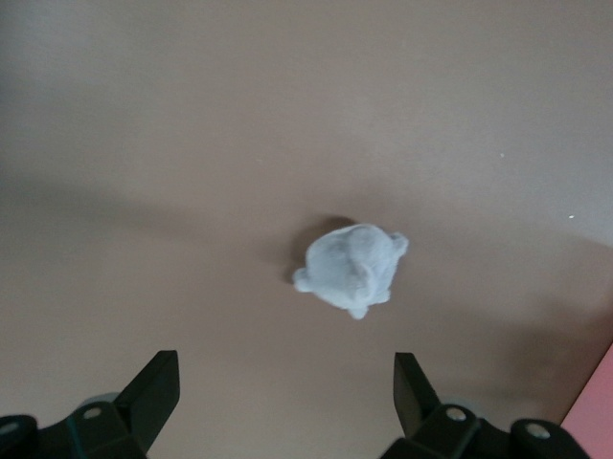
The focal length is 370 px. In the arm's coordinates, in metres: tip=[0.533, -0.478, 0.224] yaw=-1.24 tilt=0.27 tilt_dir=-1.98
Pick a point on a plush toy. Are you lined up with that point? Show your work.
Plush toy: at (351, 262)
Spot straight below the gripper: (254, 237)
Gap right in the picture ~ 0.088 m
Gap up in the picture ~ -0.018 m
Picture right, in the arm's axes = (cos(yaw), sin(yaw)) = (cos(-1.24), sin(-1.24)) = (0.325, -0.946)
Picture up, in the arm's axes = (-sin(yaw), cos(yaw)) = (0.946, 0.325)
Move = gap right * picture right + gap up * picture up = 0.088 * (0.325, -0.946) + (-0.018) * (0.946, 0.325) = (0.012, -0.089) m
Target = tip + move = (0.533, -0.478) + (0.012, -0.089) = (0.545, -0.567) m
Length of the move = sqrt(0.012**2 + (-0.089)**2) = 0.090 m
Lined up (within 0.02 m)? 0.090 >= 0.02, so no
